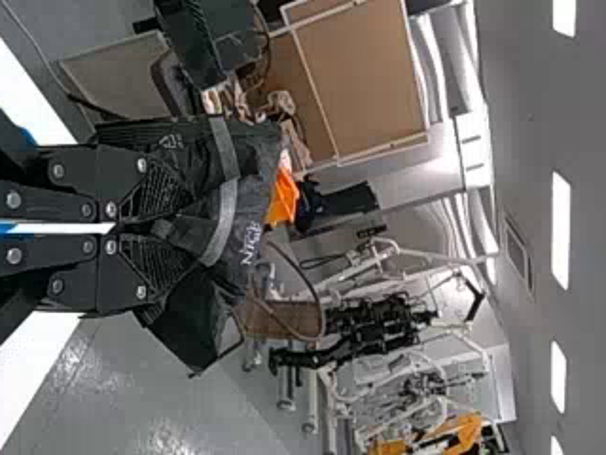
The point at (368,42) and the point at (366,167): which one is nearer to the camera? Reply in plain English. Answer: Pretty sure it's the point at (368,42).
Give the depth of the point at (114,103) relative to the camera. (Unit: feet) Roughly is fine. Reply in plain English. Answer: Roughly 7 feet.
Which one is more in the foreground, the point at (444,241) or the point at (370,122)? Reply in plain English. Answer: Looks like the point at (370,122).
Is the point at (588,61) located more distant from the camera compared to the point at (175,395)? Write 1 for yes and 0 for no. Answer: 1
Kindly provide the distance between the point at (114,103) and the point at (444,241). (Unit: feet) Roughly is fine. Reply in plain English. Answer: That's roughly 14 feet.
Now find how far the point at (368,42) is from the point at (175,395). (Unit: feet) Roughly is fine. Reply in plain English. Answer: My estimate is 10 feet.
